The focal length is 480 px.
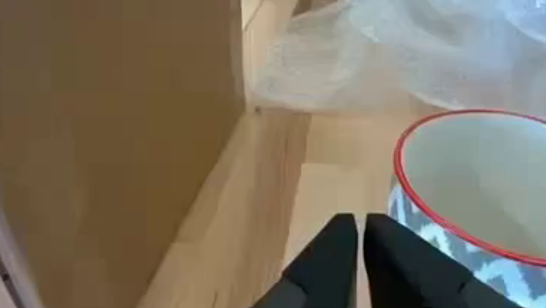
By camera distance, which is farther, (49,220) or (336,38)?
(336,38)

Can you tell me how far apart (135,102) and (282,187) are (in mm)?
112

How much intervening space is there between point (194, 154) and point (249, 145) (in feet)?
0.18

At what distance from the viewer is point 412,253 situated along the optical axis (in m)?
0.08

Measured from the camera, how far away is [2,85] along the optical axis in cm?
13.9

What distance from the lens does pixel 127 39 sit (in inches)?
7.78

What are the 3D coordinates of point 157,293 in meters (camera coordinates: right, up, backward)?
(-0.054, -0.066, -0.233)

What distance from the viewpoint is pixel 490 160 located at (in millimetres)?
190

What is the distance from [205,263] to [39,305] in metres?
0.09

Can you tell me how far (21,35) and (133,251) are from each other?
112 millimetres

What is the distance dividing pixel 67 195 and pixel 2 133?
0.04 m

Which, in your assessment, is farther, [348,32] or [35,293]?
[348,32]

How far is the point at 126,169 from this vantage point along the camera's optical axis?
208 mm

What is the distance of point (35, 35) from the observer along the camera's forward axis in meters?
0.15

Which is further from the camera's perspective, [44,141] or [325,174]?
[325,174]

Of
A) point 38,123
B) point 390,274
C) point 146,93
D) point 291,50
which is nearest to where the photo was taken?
point 390,274

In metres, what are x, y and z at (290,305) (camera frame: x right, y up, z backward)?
(0.002, -0.020, -0.064)

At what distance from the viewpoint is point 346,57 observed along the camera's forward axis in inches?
17.00

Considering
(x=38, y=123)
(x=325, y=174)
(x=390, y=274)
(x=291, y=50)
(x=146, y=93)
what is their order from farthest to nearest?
(x=291, y=50), (x=325, y=174), (x=146, y=93), (x=38, y=123), (x=390, y=274)

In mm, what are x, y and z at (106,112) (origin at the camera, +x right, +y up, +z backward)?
(-63, 16, -190)

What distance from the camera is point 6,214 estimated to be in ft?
0.48

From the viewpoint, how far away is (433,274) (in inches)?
2.85

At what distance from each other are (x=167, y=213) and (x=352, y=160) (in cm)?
12.4
